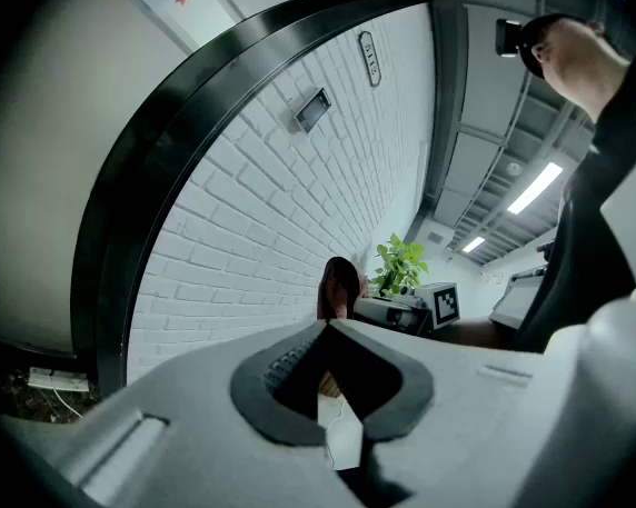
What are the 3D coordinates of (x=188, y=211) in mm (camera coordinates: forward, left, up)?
(341, 310, 96)

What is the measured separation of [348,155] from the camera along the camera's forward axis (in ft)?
2.245

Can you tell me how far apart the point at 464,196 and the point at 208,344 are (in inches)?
142.95

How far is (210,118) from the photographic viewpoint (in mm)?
242

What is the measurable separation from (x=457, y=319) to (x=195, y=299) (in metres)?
0.656

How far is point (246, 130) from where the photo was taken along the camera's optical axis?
0.341m

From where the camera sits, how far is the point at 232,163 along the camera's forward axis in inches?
14.39

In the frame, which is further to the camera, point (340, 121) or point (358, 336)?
point (340, 121)

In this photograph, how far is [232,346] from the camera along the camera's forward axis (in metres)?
0.075

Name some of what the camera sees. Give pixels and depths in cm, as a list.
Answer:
- cloth [339, 288]: 23.3 cm

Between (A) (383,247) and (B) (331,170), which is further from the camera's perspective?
(A) (383,247)

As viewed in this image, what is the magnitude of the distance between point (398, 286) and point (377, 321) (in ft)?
4.434

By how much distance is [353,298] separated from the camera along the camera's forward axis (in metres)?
0.228

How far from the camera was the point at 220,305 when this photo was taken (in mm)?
546

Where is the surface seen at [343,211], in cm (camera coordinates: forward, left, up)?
(88.3, -13.5, 23.0)

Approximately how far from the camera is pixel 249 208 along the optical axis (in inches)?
18.48

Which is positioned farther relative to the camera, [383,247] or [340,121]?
[383,247]

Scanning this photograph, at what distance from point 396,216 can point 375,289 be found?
1013mm
